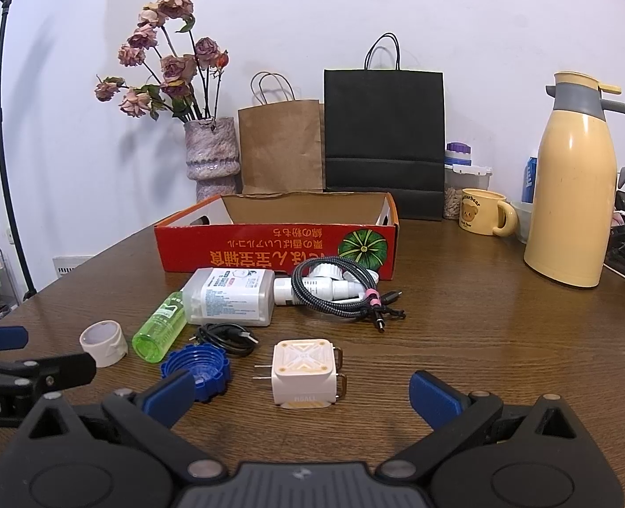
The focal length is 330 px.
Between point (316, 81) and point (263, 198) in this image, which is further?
point (316, 81)

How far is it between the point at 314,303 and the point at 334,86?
519 millimetres

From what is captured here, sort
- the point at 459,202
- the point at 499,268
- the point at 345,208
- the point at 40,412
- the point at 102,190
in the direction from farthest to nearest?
1. the point at 102,190
2. the point at 459,202
3. the point at 345,208
4. the point at 499,268
5. the point at 40,412

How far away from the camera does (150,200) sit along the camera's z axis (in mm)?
920

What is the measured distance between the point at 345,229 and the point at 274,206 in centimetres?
27.2

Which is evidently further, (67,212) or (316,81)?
(67,212)

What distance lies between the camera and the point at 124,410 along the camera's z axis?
2.65 inches

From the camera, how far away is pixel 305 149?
724mm

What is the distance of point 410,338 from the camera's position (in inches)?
11.12

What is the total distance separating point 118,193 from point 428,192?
921mm

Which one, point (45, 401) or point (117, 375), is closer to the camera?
point (45, 401)

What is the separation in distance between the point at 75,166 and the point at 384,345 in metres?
1.186

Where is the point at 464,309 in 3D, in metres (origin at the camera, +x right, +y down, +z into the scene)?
(0.164, 0.056, 0.325)

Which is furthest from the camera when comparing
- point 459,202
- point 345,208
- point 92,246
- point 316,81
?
point 92,246

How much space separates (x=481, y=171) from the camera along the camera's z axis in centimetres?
61.9

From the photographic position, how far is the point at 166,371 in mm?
218

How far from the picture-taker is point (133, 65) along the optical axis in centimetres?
62.3

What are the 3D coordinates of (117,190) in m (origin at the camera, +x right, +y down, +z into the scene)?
(-0.630, -0.225, 0.930)

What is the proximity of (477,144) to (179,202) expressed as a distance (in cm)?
82.3

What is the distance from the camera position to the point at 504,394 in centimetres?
20.5

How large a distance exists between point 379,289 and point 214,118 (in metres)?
0.556

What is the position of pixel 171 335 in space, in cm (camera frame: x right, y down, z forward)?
(-12.7, 7.0, 26.9)

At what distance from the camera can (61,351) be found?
0.263 m
